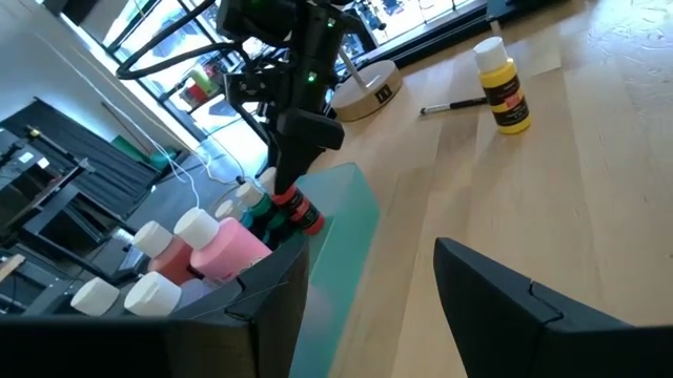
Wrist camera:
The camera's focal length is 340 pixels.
Q1. To get closer to the pink bottle at (227, 247), which way should the gripper slide sideways in the camera's view, right or left?
A1. left

Q2. Which would a lidar pulse from the camera bounce back from sooner: the red paint bottle at (292, 203) or the pink bottle at (227, 247)?
A2. the pink bottle

Q3. Were the red paint bottle at (292, 203) moved across to the gripper's other side, would it appear right of the gripper in the image?
A3. yes

